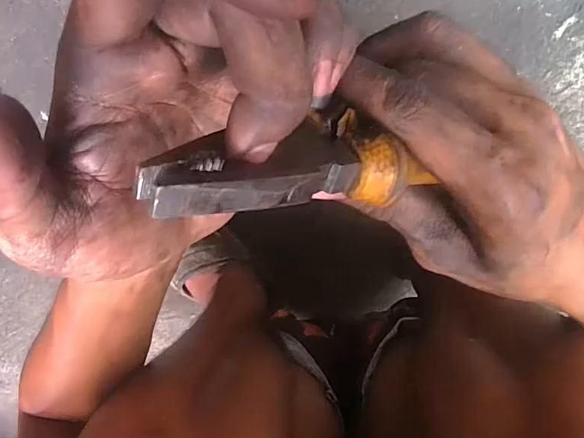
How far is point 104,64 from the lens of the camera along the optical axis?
107 millimetres

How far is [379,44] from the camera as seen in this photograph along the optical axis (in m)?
0.176

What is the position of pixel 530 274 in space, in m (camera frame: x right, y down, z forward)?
(0.092, 0.021, 0.158)

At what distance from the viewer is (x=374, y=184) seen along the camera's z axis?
13.9 cm

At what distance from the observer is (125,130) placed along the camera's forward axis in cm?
12.5

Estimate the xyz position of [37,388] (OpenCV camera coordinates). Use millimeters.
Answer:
(-164, 119, 264)

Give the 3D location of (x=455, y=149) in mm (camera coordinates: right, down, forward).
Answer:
(51, -20, 134)

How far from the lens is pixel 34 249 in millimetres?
109

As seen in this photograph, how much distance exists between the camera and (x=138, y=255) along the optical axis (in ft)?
0.466

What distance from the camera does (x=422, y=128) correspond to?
136 mm

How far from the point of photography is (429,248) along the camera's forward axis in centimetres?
17.5

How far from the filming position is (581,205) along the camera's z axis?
6.03 inches
